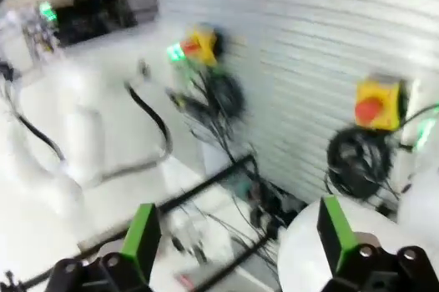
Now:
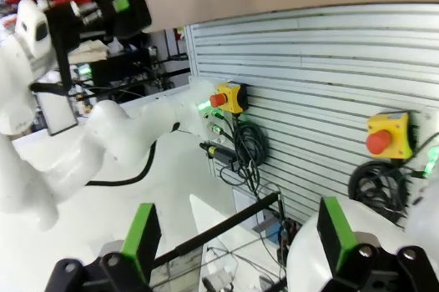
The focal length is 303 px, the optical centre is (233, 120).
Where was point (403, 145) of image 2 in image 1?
[392, 116]
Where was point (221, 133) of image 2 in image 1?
[192, 84]
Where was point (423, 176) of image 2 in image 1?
[412, 151]
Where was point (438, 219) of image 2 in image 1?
out of view
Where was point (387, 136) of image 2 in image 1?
[377, 105]
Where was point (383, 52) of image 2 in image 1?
[380, 15]
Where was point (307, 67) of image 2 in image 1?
[293, 21]
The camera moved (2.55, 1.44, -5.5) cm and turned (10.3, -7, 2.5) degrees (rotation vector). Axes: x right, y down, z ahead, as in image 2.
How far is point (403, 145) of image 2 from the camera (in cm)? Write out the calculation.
Match in image 1: (392, 116)
Lens distortion: too large to triangulate
Estimated depth ≈ 48.2 cm
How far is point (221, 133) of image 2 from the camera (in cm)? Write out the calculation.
Match in image 1: (192, 84)
Lens distortion: small
Without the rotation = (192, 84) rotated by (-10.3, 7, -2.5) degrees = (229, 140)
Shift in x = 229 − 221 = 8 px, too small to triangulate
Estimated depth ≈ 96.2 cm
